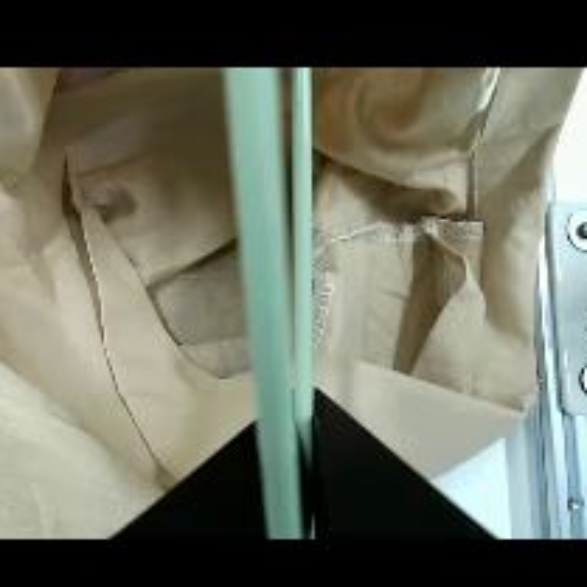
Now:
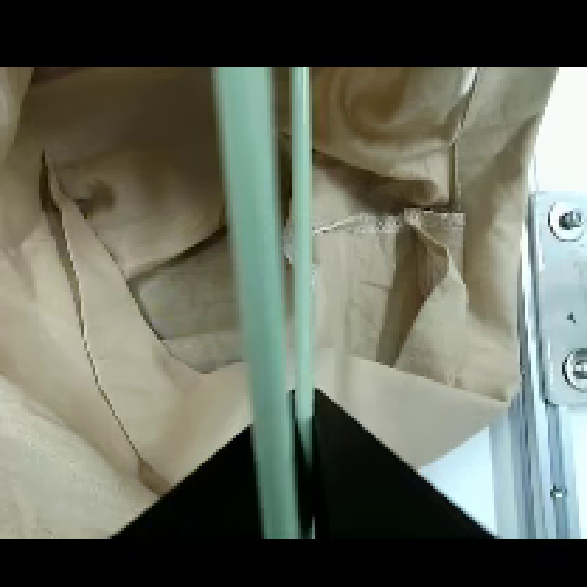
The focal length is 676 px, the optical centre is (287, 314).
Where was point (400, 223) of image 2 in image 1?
[417, 231]
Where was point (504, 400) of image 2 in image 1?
[520, 410]
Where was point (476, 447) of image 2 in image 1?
[491, 459]
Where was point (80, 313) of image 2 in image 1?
[99, 318]
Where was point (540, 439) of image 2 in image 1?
[557, 450]
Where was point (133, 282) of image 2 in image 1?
[152, 288]
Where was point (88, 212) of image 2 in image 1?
[108, 218]
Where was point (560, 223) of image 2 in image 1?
[577, 233]
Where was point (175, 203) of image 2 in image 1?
[194, 210]
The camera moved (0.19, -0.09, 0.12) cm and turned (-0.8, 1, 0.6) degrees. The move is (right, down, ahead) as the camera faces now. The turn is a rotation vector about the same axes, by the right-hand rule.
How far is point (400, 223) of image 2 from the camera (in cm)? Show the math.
In image 1: (417, 231)
Lens distortion: small
Without the rotation = (417, 231) rotated by (0.8, -1, -0.6) degrees = (404, 220)
Parallax in x = 404 - 400 = 4 px, too small to triangulate
Estimated depth ≈ 26.7 cm
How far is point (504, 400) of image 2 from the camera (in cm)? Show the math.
In image 1: (520, 410)
Lens distortion: small
Without the rotation = (520, 410) rotated by (0.8, -1, -0.6) degrees = (507, 397)
Parallax in x = 507 - 504 = 3 px, too small to triangulate
Estimated depth ≈ 23.6 cm
